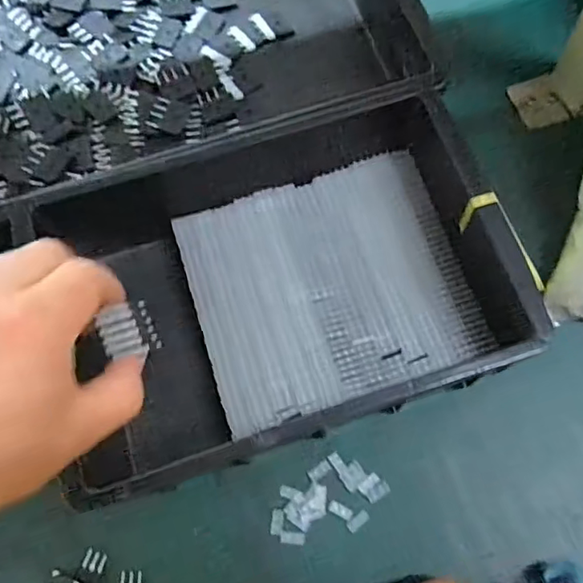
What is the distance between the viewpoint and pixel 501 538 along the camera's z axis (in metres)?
0.344

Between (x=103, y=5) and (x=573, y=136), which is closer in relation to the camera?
(x=573, y=136)

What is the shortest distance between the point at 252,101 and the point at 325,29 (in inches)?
3.68

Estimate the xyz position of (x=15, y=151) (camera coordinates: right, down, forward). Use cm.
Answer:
(-22.1, -11.1, 47.3)

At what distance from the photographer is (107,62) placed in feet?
1.646

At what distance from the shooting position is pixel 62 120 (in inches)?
19.03

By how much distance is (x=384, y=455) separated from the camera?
36.8 cm

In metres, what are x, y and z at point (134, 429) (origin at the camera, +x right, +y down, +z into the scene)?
(-0.107, 0.096, 0.381)

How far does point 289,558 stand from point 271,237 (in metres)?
0.221

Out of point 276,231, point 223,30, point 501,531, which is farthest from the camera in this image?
point 223,30

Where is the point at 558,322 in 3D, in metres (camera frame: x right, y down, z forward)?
(0.201, 0.024, 0.397)

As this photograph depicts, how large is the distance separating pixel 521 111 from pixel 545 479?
0.308 m

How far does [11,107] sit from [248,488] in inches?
14.72

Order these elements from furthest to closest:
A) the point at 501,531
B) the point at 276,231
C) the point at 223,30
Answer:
the point at 223,30 → the point at 276,231 → the point at 501,531

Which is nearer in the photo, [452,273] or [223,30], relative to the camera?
[452,273]

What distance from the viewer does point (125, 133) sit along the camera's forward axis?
18.50 inches

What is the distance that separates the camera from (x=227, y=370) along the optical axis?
1.218 ft

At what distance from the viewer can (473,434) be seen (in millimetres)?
371

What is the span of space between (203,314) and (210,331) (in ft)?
0.045

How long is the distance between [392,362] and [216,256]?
147 millimetres

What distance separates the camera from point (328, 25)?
0.496 m

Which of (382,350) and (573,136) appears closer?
(382,350)

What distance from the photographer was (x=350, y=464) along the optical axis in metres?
0.367
